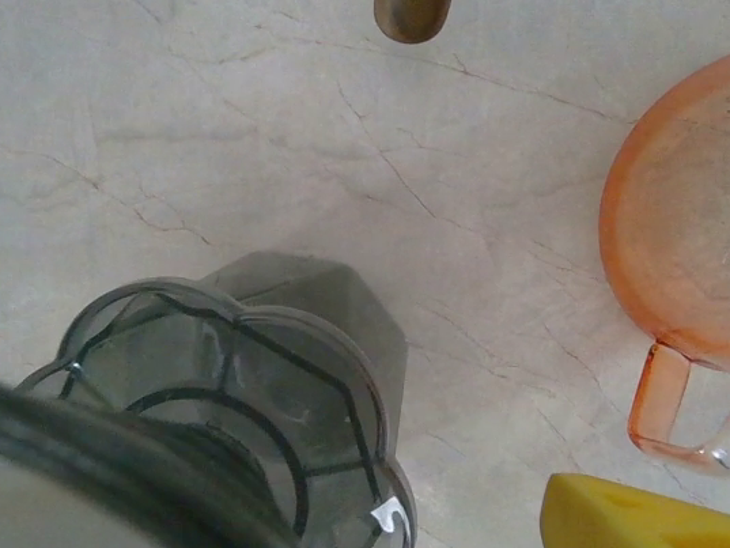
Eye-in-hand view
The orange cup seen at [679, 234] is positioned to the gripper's right.
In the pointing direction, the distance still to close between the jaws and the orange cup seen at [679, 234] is 0.104 m.
